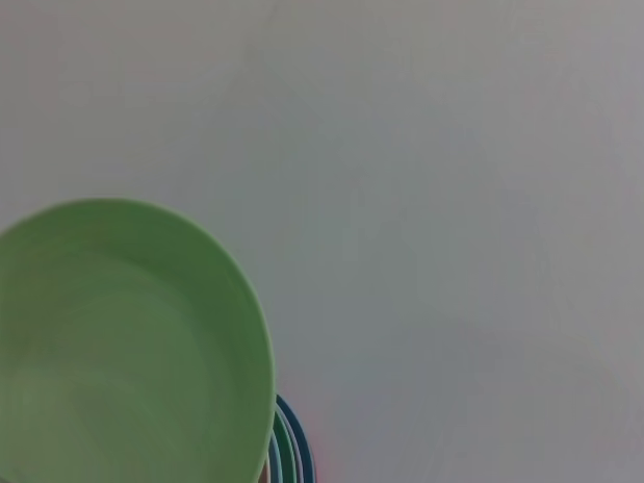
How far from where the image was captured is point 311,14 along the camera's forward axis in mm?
644

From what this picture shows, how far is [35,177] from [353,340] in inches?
13.51

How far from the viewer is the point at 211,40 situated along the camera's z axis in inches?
25.57

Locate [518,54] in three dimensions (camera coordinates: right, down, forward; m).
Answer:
(0.188, -0.178, 0.605)

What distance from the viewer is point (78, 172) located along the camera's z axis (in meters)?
0.618

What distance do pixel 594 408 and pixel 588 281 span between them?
104 millimetres

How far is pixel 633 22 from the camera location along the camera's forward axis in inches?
23.61

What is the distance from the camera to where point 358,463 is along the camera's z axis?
0.525m

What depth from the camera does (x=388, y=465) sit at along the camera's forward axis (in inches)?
20.47

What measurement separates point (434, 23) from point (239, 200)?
0.851 feet

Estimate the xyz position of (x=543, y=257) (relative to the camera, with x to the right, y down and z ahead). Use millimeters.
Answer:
(192, 14, 546)

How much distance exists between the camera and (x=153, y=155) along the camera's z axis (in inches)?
24.32

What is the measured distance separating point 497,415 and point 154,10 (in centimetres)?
51.5

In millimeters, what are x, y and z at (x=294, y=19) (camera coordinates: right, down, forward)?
(-27, -225, 644)

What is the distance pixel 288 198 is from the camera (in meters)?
0.591

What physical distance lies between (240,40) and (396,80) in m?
0.166

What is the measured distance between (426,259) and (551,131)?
0.167m

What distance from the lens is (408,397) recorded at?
53.3 centimetres

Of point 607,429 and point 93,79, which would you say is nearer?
point 607,429
